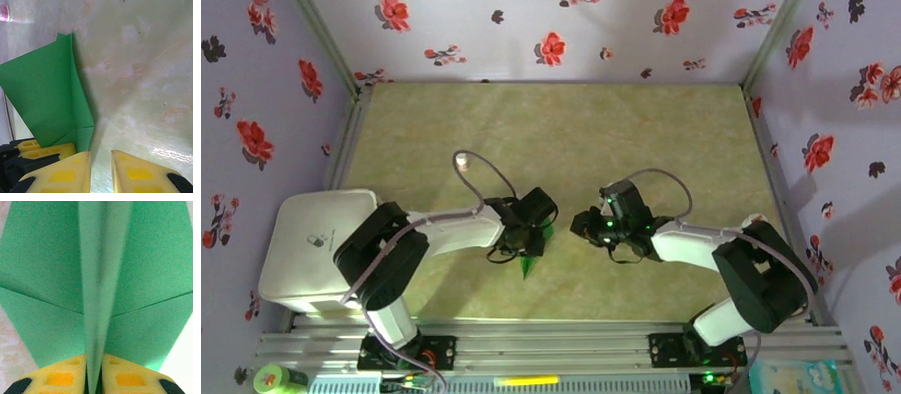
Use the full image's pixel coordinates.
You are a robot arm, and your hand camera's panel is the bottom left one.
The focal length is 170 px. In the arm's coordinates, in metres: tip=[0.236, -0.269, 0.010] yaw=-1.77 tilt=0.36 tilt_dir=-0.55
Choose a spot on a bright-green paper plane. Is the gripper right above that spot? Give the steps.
Bright-green paper plane: pixel (97, 273)
Going straight down, the gripper lands at: (94, 351)
Error right in the picture: about -0.001 m
Error up in the picture: about 0.044 m
Picture right, in the arm's axes = (cos(yaw), sin(yaw)) = (cos(-1.77), sin(-1.77)) = (-0.198, -0.980)
Picture up, in the arm's axes = (-sin(yaw), cos(yaw)) = (0.980, -0.198)
Move = error right * picture right + error up * picture up = -0.001 * (-0.198, -0.980) + 0.044 * (0.980, -0.198) = (0.043, -0.008) m
Target = tip + move = (0.236, -0.269) + (0.043, -0.008) = (0.279, -0.277) m
Distance to move = sqrt(0.043^2 + (-0.008)^2) = 0.044 m
Lined up (within 0.02 m)? 0.044 >= 0.02, so no
